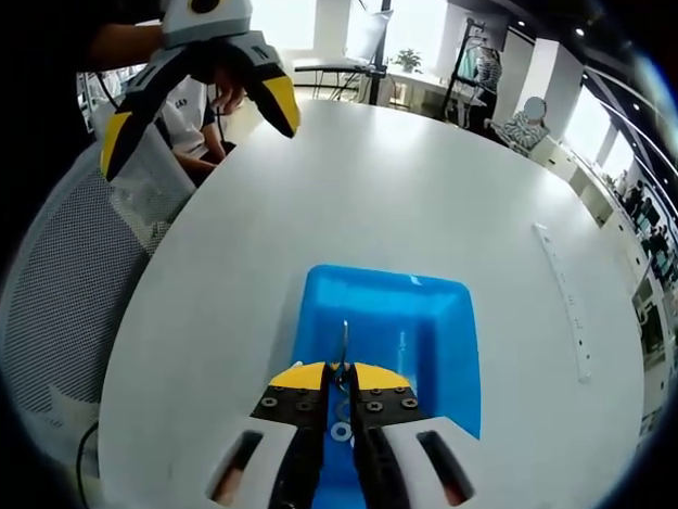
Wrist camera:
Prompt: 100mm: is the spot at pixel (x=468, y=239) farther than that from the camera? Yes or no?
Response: yes

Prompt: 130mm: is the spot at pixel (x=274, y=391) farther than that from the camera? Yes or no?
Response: no

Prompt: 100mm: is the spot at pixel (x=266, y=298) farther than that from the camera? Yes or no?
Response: yes

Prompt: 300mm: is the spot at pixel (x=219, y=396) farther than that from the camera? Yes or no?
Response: no

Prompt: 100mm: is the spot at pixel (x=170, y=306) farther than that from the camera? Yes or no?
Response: yes

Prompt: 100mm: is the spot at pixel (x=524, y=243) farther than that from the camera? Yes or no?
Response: yes

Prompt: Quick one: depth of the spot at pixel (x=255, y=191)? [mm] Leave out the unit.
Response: 287

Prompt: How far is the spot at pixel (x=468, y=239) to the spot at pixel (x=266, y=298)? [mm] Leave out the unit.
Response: 252

